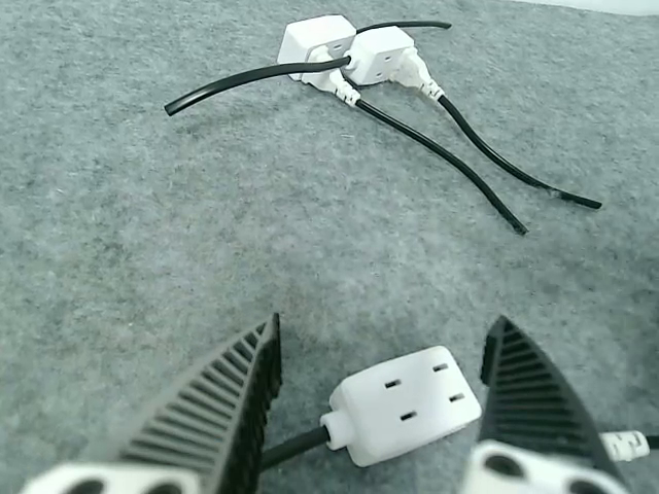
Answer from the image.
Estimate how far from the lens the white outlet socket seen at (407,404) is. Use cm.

16.6

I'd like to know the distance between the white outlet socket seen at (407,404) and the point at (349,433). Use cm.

2.3

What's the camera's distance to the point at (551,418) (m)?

0.088

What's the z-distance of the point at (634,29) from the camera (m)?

0.546

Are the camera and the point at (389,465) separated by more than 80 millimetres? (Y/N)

Y

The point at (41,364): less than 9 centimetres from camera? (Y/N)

N

